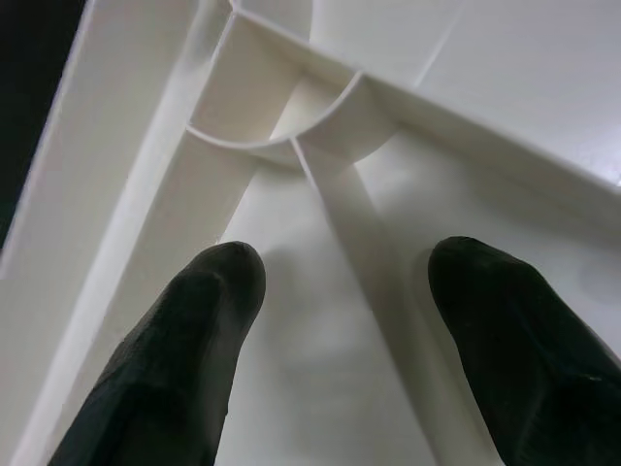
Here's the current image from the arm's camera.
Is the camera closer to the spot at pixel (161, 100) than to the spot at pixel (281, 253)? Return a boolean. false
Determine the distance from the spot at pixel (317, 76) to the spot at pixel (362, 70). Give it in centimetres. Reply in plain English. approx 2.9cm
Estimate the distance that separates the spot at pixel (281, 253) and the spot at pixel (161, 100). Give it in centimetres. Reply in plain English. I'd say 7.8cm.
Relative to the camera, is the spot at pixel (362, 70) farther off than the spot at pixel (317, 76)? Return a boolean. false
